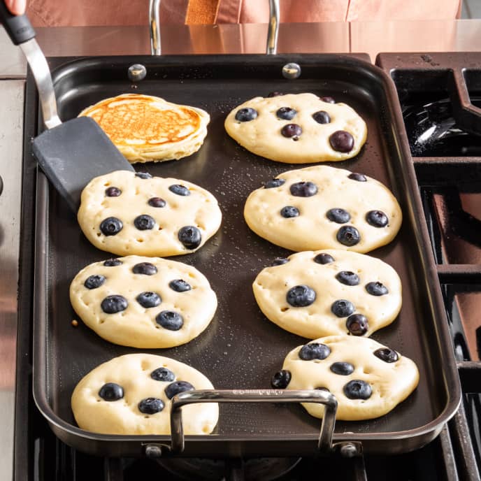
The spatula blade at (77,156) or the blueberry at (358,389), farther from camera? It would be the spatula blade.
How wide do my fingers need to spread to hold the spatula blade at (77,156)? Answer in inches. My estimate is 3.1 inches.
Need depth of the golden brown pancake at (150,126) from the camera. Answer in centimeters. Depth: 109.1 centimeters.
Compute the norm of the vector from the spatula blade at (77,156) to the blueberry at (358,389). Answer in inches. Approximately 12.7 inches.
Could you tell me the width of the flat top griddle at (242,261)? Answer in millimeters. Maybe 358 millimeters.
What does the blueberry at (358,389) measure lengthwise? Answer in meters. I'd guess 0.021 meters.
